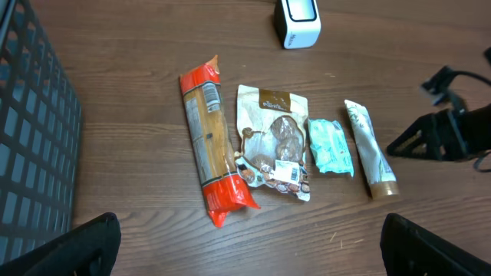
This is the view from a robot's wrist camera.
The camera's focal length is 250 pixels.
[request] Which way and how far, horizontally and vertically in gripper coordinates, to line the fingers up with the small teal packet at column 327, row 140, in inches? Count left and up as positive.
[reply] (-6.3, -5.8)
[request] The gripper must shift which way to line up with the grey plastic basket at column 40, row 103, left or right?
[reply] left
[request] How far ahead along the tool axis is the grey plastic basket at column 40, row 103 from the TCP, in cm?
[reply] 18.6
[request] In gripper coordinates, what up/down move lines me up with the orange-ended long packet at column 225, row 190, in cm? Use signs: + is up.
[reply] -17.2
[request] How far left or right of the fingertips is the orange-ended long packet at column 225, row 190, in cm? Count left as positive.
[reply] 3.2
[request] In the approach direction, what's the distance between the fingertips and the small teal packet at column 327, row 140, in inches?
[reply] 14.6
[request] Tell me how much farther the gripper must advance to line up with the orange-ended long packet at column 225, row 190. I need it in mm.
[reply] 243
